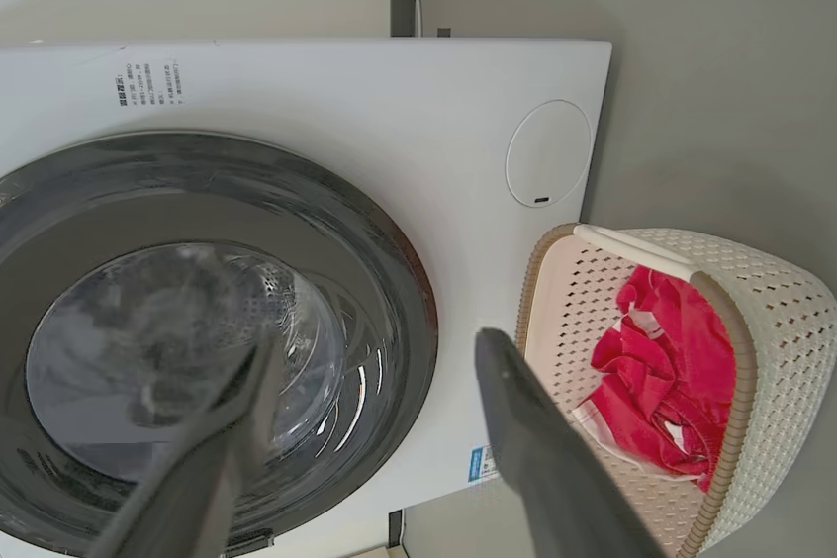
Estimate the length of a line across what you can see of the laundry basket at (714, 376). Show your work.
Actual size ≈ 23.8 cm
Endpoints: (604, 228), (785, 472)
Size in the image = sqrt((785 - 604)^2 + (472 - 228)^2) = 304 px
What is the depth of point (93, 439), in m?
0.492
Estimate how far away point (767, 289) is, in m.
0.327
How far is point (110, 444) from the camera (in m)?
0.504
